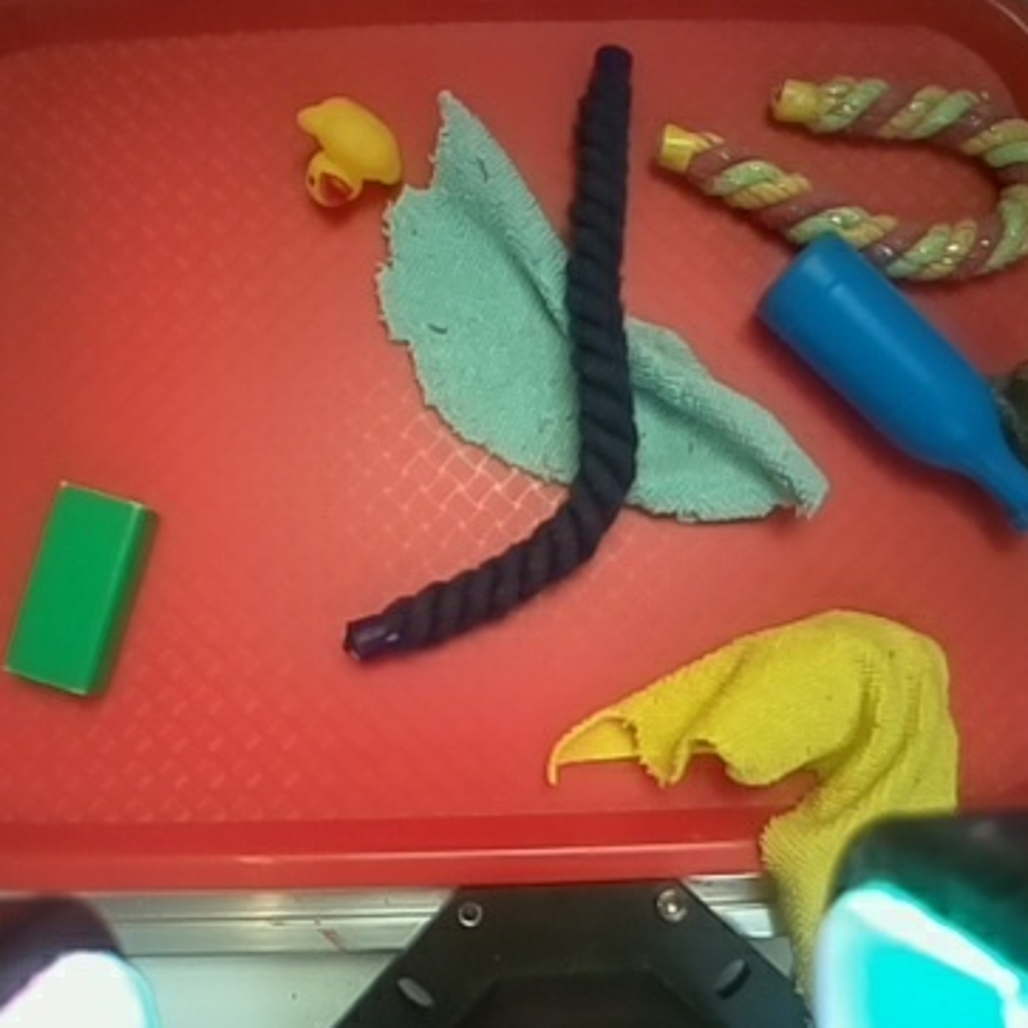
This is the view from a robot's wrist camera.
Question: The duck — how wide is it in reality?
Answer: 3.0 cm

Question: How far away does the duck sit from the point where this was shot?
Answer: 31.2 cm

